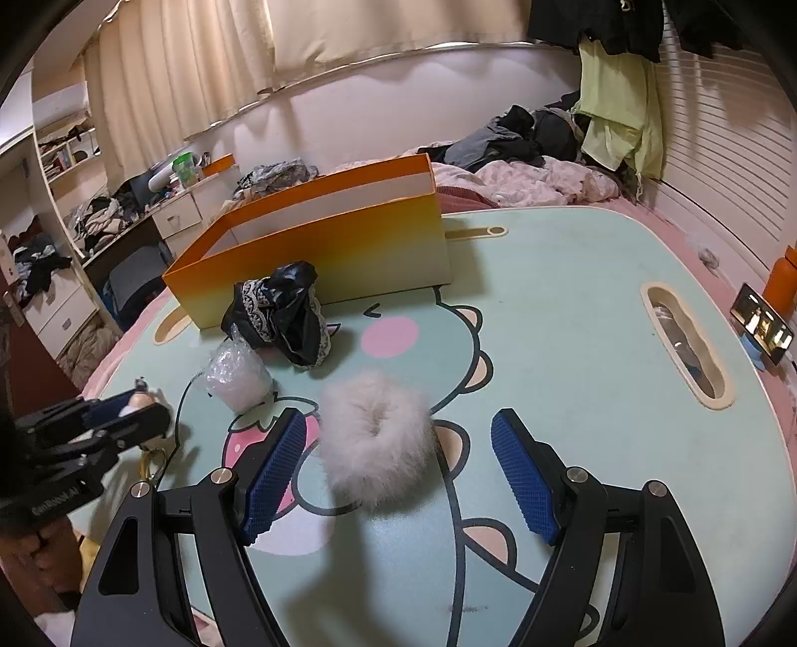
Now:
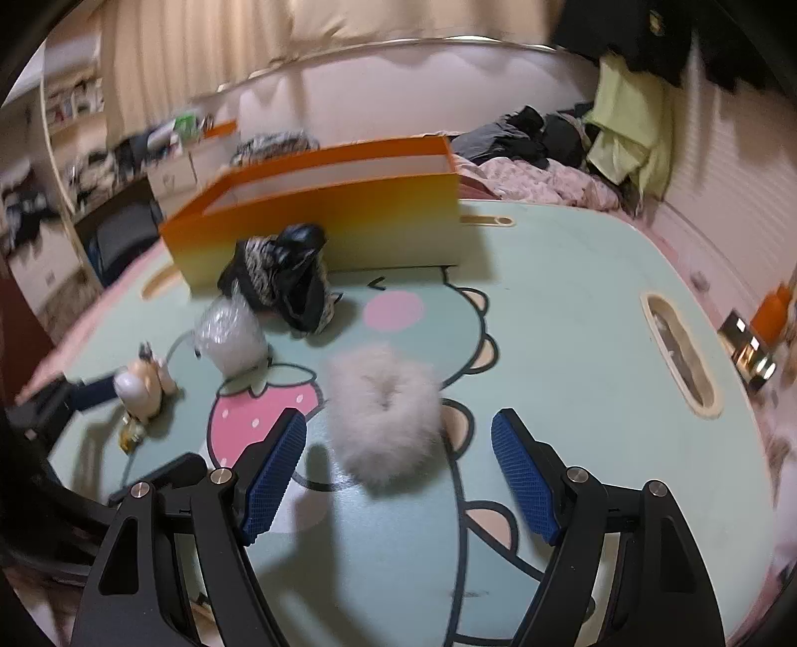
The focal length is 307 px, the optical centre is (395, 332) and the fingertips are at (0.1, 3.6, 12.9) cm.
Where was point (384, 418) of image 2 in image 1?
[371, 444]
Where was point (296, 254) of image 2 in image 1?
[288, 293]
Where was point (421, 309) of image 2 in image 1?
[415, 332]
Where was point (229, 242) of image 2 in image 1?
[229, 284]
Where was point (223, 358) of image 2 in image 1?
[230, 397]
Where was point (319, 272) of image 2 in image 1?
[313, 307]
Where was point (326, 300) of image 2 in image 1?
[321, 333]
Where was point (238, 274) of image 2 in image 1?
[237, 317]
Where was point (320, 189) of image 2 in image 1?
[311, 223]
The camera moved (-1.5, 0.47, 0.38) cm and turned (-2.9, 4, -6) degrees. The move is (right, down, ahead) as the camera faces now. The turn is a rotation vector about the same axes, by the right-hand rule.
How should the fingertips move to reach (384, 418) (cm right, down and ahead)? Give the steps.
Same point in image 1: (371, 444)
Lens distortion: small
Without the rotation = (371, 444) rotated by (2.9, -4, 6) degrees = (339, 423)
Disparity in x = 339 - 384 = -45 px
Pixels from centre = 339 - 395 = -56 px
Depth = (focal length * move right - pixels from centre * move ahead) / disparity = (307 * (-1.5) - (-56) * 0.38) / (-45) = (-460.5 - (-21.28)) / (-45) = -439.22 / (-45) = 9.8 cm
Right of the camera = (x - centre x) * depth / focal length = (384 - 395) * 9.8 / 307 = -0.4 cm
Down from the camera = (y - centre y) * depth / focal length = (418 - 332) * 9.8 / 307 = 2.7 cm
From the fingertips = (right, down, depth) - fingertips = (-0.4, 2.7, 9.8) - (0.1, 3.6, 12.9) = (-0.5, -0.9, -3.1) cm
If I closed now, would that point be between the fingertips? maybe
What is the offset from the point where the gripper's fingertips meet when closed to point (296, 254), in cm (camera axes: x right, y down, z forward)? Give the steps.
Same point in image 1: (288, 293)
Lens distortion: small
Without the rotation = (288, 293) rotated by (2.9, -4, 6) degrees = (268, 263)
Disparity in x = 268 - 296 = -28 px
Pixels from centre = 268 - 395 = -127 px
Depth = (focal length * move right - pixels from centre * move ahead) / disparity = (307 * (-1.5) - (-127) * 0.38) / (-28) = (-460.5 - (-48.26)) / (-28) = -412.24 / (-28) = 14.7 cm
Right of the camera ≈ -5.0 cm
Down from the camera ≈ -4.0 cm
From the fingertips = (right, down, depth) - fingertips = (-5.0, -4.0, 14.7) - (0.1, 3.6, 12.9) = (-5.1, -7.6, 1.8) cm
If I closed now, would that point be between the fingertips? no
